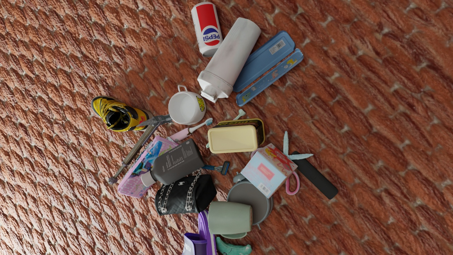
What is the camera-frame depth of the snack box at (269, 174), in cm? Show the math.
Edge pixels: (282, 152), (253, 185)
Physical size across the line of sight: about 10.8 cm
Apparent size = sqrt((282 - 253)^2 + (185 - 152)^2) = 44 px
Focal length: about 320 px
Depth = focal length * physical size / apparent size = 320 * 10.8 / 44 = 78.5 cm
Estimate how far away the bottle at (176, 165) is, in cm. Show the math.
Edge pixels: (141, 181), (199, 151)
Physical size across the line of sight: about 18.1 cm
Apparent size = sqrt((199 - 141)^2 + (181 - 151)^2) = 65 px
Depth = focal length * physical size / apparent size = 320 * 18.1 / 65 = 89.1 cm
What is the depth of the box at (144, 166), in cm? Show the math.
Edge pixels: (164, 138), (127, 195)
Physical size across the line of sight: about 20.7 cm
Apparent size = sqrt((164 - 127)^2 + (195 - 138)^2) = 68 px
Depth = focal length * physical size / apparent size = 320 * 20.7 / 68 = 97.4 cm
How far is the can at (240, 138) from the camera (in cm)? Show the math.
Edge pixels: (208, 138), (265, 134)
Physical size across the line of sight: about 14.8 cm
Apparent size = sqrt((265 - 208)^2 + (138 - 134)^2) = 57 px
Depth = focal length * physical size / apparent size = 320 * 14.8 / 57 = 83.1 cm
